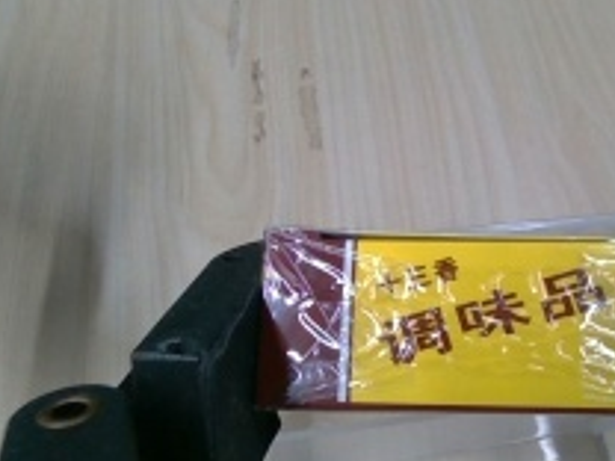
### How far does the spot at (x=385, y=107) lie from the point of view of this shot?
a) 7 cm b) 31 cm c) 15 cm d) 3 cm
b)

### How far does the spot at (x=453, y=282) lie from the point of view of this shot?
a) 17 cm b) 7 cm c) 11 cm
b)

### How far does the spot at (x=172, y=90) lie from the point of view of this shot?
a) 32 cm b) 16 cm
a)

### How far does the spot at (x=235, y=187) lie from the point of view of this shot?
a) 29 cm b) 10 cm c) 17 cm
a)

